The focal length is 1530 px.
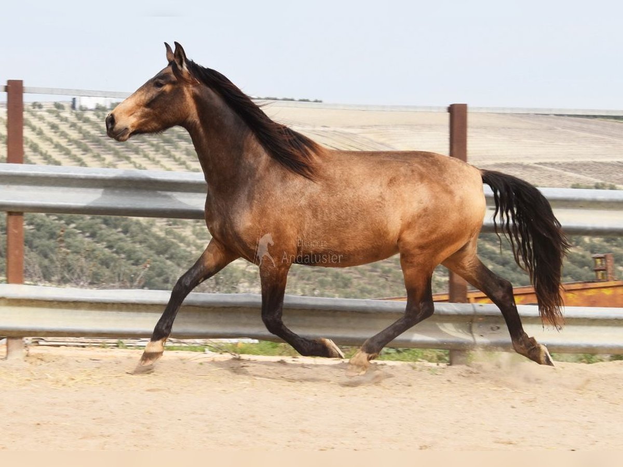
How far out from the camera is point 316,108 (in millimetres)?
11266

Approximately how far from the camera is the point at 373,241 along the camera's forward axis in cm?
1006

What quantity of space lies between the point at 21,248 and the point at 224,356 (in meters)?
1.65

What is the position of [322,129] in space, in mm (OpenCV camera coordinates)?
(97, -947, 13930)

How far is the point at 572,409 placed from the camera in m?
8.80

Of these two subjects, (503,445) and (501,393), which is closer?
(503,445)

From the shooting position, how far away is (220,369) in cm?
1016

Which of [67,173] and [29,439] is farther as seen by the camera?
[67,173]

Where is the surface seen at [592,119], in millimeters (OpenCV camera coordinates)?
(3124, -1272, 17016)

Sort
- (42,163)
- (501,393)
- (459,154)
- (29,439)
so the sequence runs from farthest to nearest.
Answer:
1. (42,163)
2. (459,154)
3. (501,393)
4. (29,439)

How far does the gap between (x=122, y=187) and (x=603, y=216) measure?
3448 millimetres

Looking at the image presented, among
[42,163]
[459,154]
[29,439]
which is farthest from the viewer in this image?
[42,163]

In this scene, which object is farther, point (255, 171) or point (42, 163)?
point (42, 163)

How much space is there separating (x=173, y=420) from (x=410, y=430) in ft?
3.85

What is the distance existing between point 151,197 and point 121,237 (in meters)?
7.52

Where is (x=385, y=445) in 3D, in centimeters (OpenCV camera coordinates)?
(34, 97, 696)

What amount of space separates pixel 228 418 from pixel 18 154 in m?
3.70

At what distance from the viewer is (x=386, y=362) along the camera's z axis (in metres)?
11.1

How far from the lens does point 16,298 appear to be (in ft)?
33.5

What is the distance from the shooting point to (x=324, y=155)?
33.8 ft

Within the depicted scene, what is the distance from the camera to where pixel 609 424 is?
26.7ft

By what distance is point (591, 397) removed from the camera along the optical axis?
9.45 m

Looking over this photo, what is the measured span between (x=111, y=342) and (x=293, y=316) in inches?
78.3
